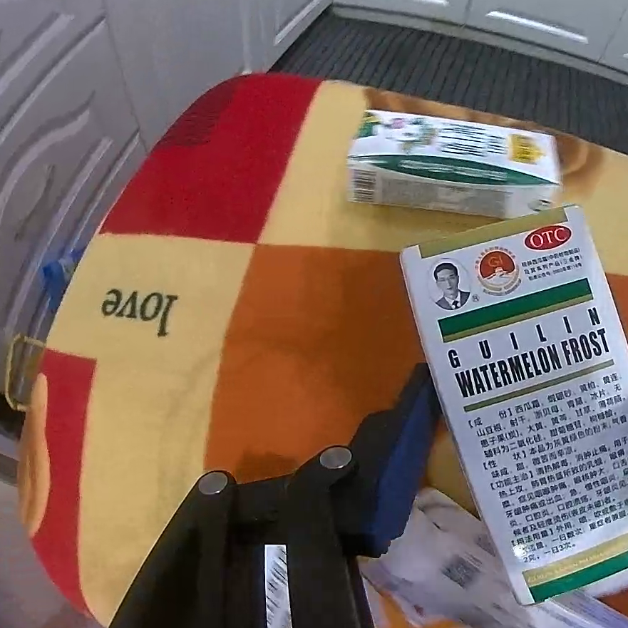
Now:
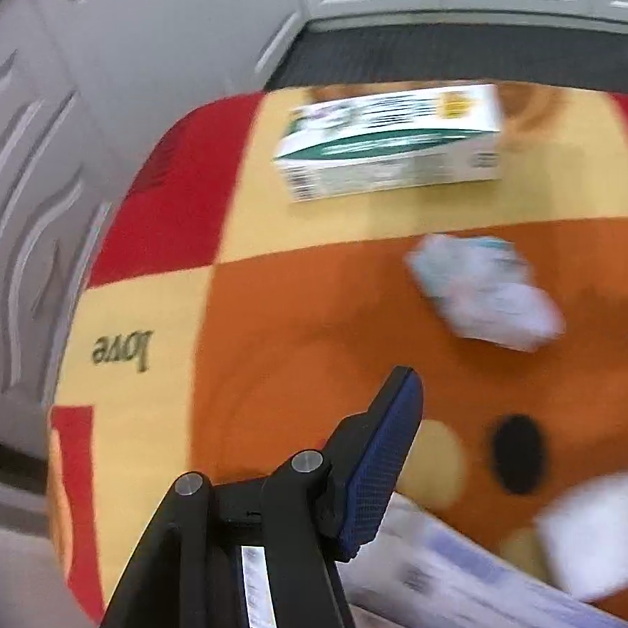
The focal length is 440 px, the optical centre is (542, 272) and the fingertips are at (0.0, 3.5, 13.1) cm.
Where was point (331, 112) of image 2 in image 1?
[405, 126]
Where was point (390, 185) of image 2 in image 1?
[449, 209]
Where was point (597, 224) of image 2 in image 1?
[621, 280]
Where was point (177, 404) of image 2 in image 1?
[197, 377]
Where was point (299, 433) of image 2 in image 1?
[329, 425]
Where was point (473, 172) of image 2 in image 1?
[526, 213]
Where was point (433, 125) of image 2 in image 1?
[504, 164]
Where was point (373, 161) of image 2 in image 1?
[443, 184]
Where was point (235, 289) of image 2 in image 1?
[275, 273]
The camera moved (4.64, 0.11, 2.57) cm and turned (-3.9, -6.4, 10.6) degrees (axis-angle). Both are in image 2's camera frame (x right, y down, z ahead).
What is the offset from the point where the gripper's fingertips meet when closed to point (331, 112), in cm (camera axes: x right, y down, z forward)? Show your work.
Same point in image 1: (405, 126)
Lens distortion: too large to triangulate
Depth by eye ≈ 20.5 cm
Right of the camera ≈ -11.3 cm
Down from the camera ≈ -8.6 cm
Offset = (right, down, depth) - fingertips = (-11.3, -8.6, 20.5) - (0.0, 3.5, 13.1) = (-11.3, -12.1, 7.4) cm
Between the fingers? no
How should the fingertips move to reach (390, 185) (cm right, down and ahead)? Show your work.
Same point in image 1: (449, 209)
Lens distortion: small
Corrected for the turn = (449, 209) rotated by (3.9, 6.4, -10.6) degrees = (486, 193)
Shift in x = 486 - 390 = 96 px
Pixels from centre = 486 - 542 = -56 px
Depth = (focal length * move right - pixels from centre * move ahead) / shift = (440 * 4.64 - (-56) * 2.57) / 96 = (2041.6 - (-143.92)) / 96 = 2185.52 / 96 = 22.8 cm
Right of the camera ≈ -8.3 cm
Down from the camera ≈ -4.8 cm
Offset = (right, down, depth) - fingertips = (-8.3, -4.8, 22.8) - (0.0, 3.5, 13.1) = (-8.3, -8.3, 9.7) cm
Between the fingers? no
